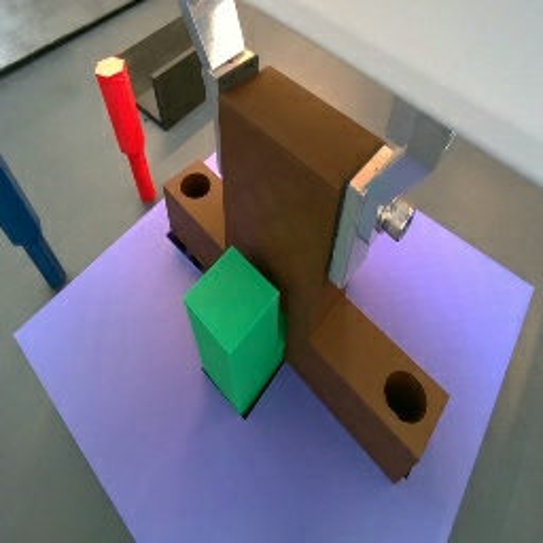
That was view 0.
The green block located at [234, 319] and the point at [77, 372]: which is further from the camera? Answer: point at [77, 372]
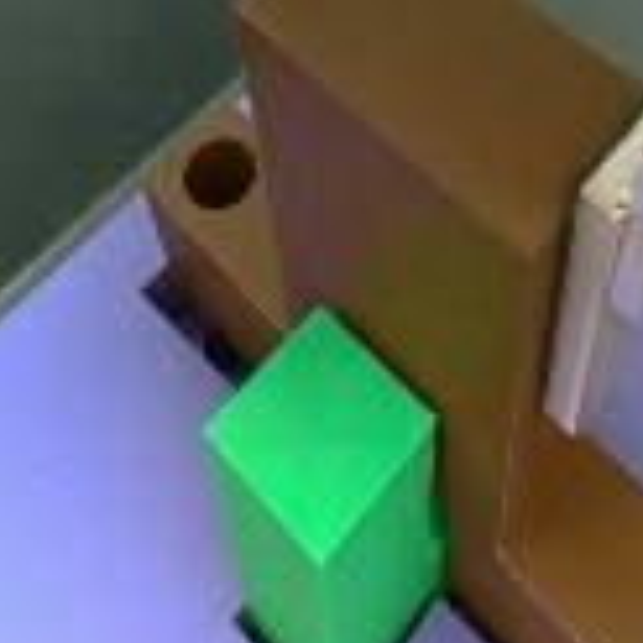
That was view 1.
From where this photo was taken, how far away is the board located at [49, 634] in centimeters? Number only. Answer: 18.7
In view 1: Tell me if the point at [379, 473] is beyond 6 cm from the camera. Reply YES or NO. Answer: YES
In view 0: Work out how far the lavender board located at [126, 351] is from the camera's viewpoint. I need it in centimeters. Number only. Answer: 19.2
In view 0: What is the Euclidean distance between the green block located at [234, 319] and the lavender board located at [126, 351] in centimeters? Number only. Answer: 8.8
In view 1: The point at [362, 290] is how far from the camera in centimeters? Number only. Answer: 14.5
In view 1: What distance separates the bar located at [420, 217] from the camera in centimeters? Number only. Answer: 11.9
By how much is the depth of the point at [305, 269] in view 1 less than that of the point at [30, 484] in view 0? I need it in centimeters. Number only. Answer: 5.0
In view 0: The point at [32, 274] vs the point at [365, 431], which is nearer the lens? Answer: point at [365, 431]
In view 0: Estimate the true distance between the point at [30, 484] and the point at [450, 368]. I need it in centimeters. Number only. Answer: 26.3
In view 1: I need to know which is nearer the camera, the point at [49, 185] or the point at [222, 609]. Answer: point at [222, 609]
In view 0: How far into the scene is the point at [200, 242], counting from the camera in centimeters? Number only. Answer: 21.3
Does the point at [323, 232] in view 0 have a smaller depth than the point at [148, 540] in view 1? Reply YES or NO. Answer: YES
